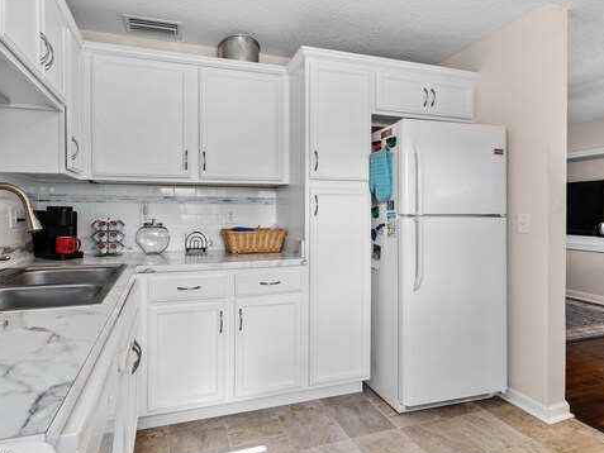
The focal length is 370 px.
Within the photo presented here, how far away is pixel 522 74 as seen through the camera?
2442 mm

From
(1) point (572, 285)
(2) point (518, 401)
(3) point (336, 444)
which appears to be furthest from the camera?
(1) point (572, 285)

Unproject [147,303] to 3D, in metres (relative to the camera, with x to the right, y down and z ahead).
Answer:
(-0.86, 0.43, 2.04)

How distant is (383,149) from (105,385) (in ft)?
6.74

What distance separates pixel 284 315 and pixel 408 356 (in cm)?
77

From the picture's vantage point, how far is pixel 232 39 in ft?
8.15

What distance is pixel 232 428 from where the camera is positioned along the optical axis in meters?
2.15

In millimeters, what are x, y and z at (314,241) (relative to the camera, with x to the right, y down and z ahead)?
(73, 90, 2379)

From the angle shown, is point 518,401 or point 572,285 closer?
point 518,401

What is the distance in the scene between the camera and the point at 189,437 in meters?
2.06

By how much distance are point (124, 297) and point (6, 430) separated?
890mm

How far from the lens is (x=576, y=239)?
214 inches

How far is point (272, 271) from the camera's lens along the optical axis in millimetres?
2298

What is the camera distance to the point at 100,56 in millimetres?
2151

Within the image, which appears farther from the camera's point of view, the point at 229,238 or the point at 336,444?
the point at 229,238

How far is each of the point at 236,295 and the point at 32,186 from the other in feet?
4.92

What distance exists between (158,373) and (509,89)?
282 cm

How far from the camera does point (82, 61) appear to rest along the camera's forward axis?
6.93 feet

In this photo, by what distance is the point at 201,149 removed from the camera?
2384 millimetres

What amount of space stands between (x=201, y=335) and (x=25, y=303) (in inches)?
36.9

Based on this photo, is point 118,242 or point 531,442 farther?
point 118,242

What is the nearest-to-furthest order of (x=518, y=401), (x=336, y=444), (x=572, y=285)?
(x=336, y=444)
(x=518, y=401)
(x=572, y=285)

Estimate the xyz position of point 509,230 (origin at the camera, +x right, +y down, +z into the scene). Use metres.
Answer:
(1.36, 0.03, 2.56)
